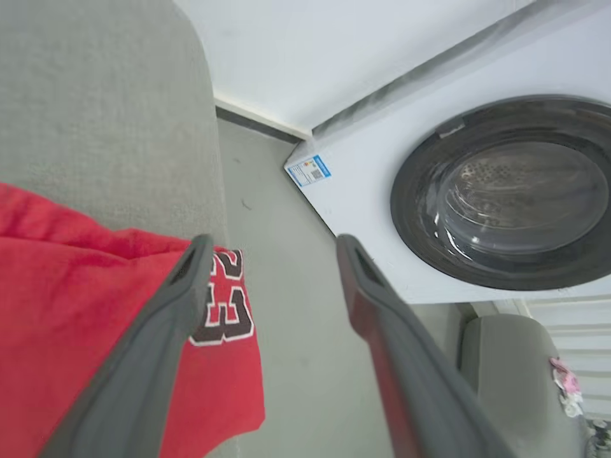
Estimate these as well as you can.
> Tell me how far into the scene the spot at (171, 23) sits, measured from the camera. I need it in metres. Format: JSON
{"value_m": 0.280}
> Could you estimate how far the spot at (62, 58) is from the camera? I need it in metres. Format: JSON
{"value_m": 0.186}
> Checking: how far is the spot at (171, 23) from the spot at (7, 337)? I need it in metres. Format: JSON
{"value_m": 0.296}
